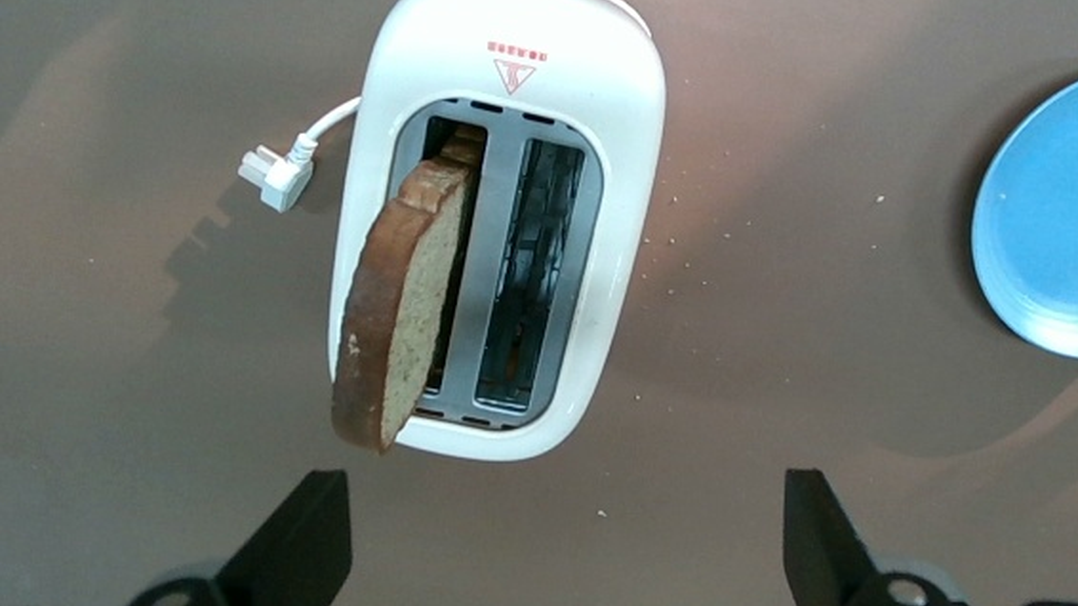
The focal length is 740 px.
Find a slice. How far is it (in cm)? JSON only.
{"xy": [400, 294], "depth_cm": 25.3}
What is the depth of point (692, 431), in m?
0.532
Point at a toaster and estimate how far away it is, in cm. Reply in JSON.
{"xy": [505, 122], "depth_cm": 30.6}
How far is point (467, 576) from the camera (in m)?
0.563
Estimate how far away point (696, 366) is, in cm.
51.7
